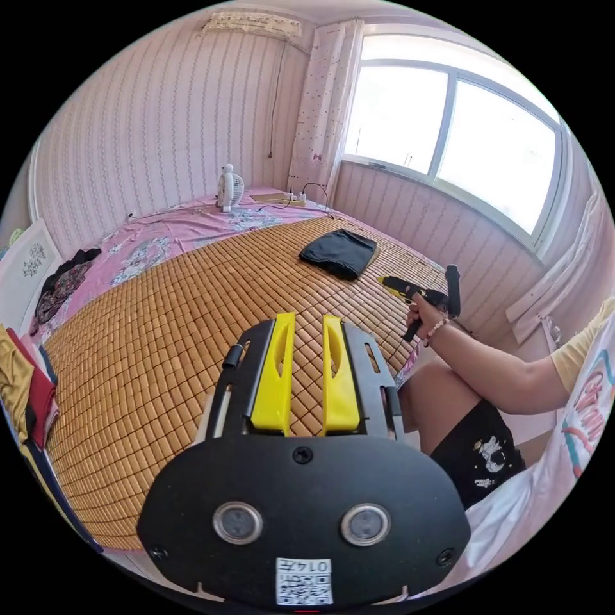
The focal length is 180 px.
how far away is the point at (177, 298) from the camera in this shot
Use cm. Roughly 49.5 cm
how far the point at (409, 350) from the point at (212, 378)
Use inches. Roughly 20.2 in
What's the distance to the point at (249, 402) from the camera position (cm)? Roughly 6.6 cm
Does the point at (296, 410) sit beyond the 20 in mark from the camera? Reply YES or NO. NO
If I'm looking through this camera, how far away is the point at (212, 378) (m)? Roughly 0.349 m
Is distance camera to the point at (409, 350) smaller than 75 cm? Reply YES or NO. YES
